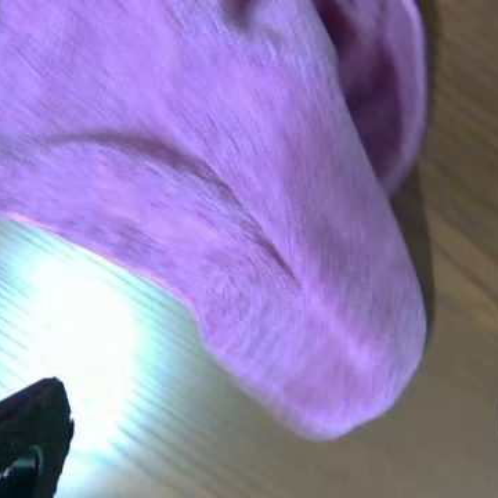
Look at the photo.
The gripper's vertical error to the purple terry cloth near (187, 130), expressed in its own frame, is 0.03 metres up.
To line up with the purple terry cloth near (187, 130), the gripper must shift left.
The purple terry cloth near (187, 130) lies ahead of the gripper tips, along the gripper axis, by 0.15 metres.
